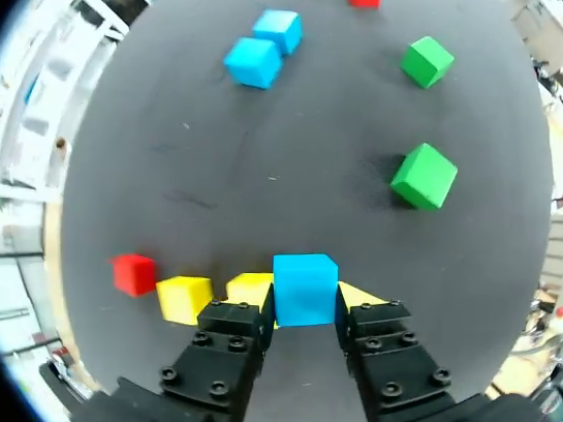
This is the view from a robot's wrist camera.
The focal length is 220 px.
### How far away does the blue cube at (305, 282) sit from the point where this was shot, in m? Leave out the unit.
0.094

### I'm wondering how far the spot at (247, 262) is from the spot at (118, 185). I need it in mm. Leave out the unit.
169

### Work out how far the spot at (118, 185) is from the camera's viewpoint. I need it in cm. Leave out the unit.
18.7

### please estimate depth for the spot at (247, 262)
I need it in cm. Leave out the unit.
15.4

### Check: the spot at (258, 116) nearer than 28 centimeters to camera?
yes

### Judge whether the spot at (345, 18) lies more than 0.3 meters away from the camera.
no

